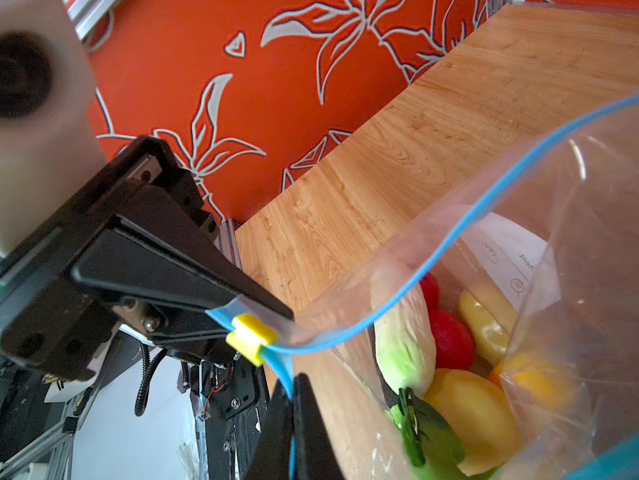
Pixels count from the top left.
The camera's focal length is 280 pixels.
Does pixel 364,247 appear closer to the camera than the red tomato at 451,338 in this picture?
no
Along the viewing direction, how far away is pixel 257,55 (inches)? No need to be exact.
Its depth is about 20 inches.
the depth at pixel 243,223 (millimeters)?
706 millimeters, roughly.
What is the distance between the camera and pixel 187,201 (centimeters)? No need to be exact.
Approximately 16 centimeters.
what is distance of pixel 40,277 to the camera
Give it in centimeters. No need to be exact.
Pixel 40,277 sits about 9 centimeters away.
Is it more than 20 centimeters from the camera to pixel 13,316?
no
